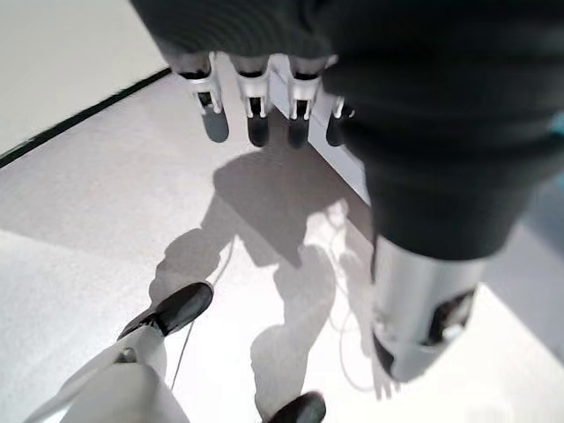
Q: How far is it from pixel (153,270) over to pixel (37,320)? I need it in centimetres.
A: 22.2
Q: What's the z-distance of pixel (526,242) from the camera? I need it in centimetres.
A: 41.1
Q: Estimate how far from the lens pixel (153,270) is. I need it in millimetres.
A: 585
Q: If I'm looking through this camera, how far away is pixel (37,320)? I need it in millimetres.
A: 523
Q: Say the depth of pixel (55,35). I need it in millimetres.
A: 451
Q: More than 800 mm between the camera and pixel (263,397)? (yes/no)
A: no
